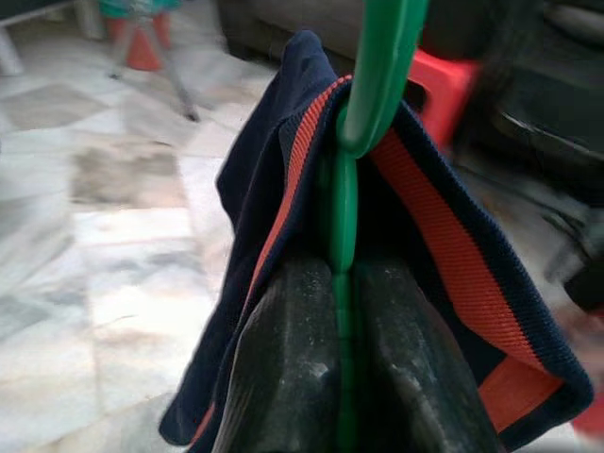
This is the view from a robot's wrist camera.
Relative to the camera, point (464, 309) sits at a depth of 8 centimeters.
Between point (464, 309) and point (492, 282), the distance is 1 centimeter.
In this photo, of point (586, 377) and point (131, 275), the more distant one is point (131, 275).
